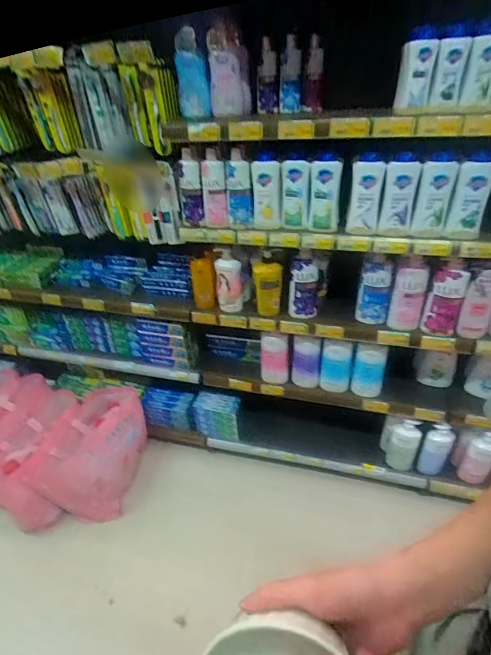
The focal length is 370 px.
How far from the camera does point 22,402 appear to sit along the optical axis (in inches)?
61.95

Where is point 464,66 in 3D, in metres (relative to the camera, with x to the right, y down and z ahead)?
(0.445, -0.530, 0.752)

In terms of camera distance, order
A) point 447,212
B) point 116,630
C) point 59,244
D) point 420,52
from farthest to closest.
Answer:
point 59,244 → point 116,630 → point 447,212 → point 420,52

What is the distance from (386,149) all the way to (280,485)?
1.372 meters

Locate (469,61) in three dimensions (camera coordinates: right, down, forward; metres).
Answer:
(0.450, -0.536, 0.744)

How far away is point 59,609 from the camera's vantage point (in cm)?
122.9

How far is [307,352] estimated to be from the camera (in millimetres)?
1284

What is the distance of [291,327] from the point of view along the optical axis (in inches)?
48.58

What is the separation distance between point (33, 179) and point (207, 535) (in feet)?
4.853

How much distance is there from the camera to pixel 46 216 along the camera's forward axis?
1.350m

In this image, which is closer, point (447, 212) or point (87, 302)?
point (447, 212)

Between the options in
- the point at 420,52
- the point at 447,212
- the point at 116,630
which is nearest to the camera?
the point at 420,52

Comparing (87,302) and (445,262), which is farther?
(87,302)

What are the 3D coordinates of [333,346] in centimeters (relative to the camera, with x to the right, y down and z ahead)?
(30.2, 6.7, 126.8)

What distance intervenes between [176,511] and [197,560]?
0.196m

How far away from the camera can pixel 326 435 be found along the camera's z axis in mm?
1586

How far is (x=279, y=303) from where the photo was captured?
1.211 meters

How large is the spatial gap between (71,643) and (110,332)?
1.064m

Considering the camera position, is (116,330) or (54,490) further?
(116,330)

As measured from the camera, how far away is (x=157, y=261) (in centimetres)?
153.4

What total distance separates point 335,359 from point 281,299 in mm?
297

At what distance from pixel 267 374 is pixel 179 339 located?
0.370 meters

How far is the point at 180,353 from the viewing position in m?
1.478
